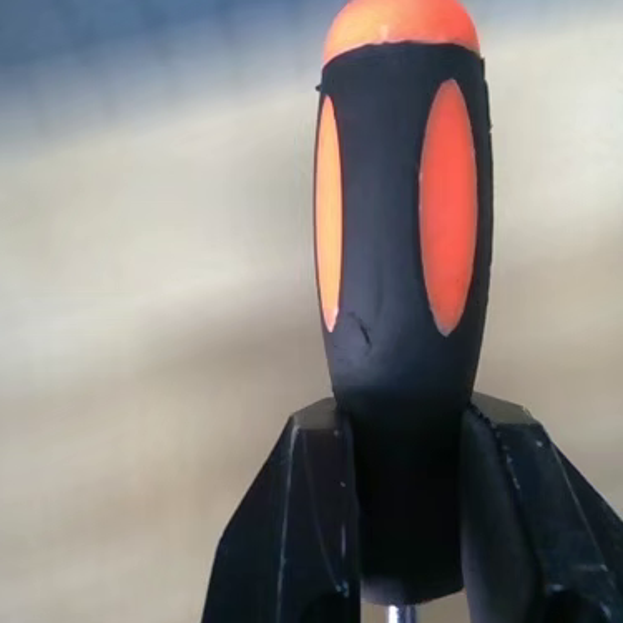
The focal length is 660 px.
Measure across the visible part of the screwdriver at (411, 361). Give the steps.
Real span ≈ 2.1 cm
Opposite edges: (328, 361), (477, 361)
Span in the image = 477 − 328 = 149 px
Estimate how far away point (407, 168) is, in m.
0.083
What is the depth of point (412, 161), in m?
0.083
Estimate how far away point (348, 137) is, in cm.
8.5
